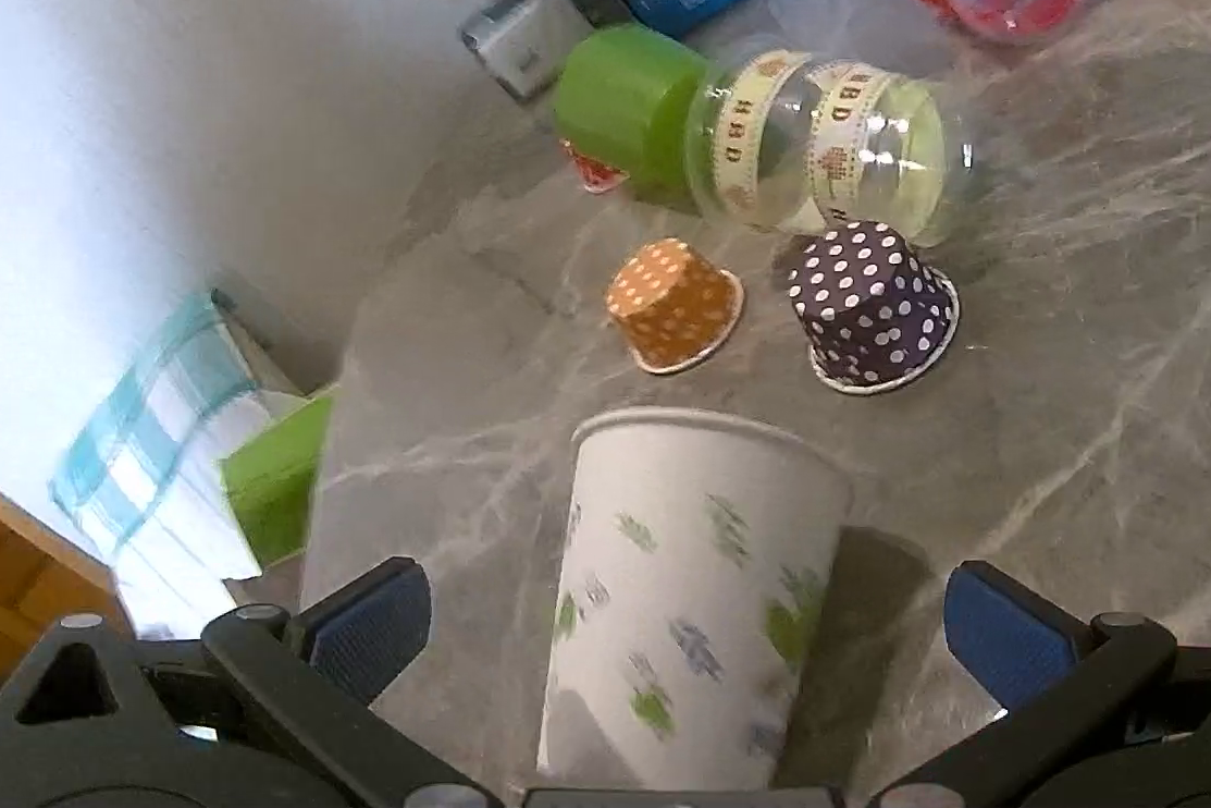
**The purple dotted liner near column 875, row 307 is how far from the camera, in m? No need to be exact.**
0.22m

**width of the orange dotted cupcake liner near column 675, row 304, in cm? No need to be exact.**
5cm

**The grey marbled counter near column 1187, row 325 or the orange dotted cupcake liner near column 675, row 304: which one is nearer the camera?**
The grey marbled counter

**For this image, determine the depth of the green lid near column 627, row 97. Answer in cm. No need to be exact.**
34cm

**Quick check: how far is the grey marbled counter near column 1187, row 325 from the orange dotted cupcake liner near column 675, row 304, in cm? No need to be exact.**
17cm

